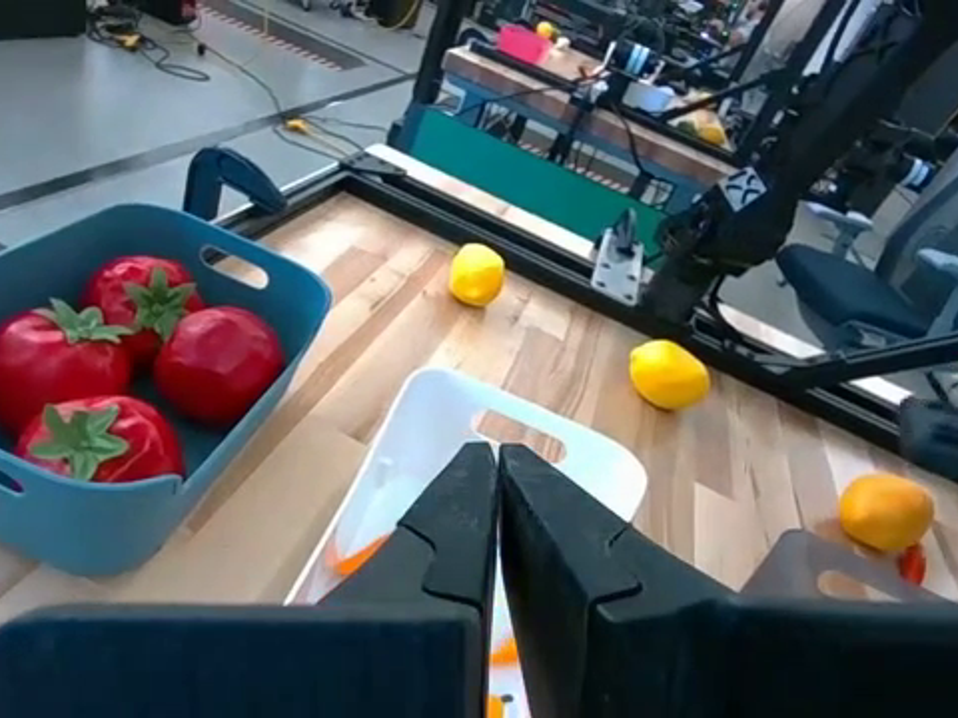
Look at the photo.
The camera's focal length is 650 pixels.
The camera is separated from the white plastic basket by 0.362 m.
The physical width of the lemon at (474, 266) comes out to 0.048 m.
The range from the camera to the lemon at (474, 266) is 0.573 m.
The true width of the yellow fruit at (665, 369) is 0.065 m.
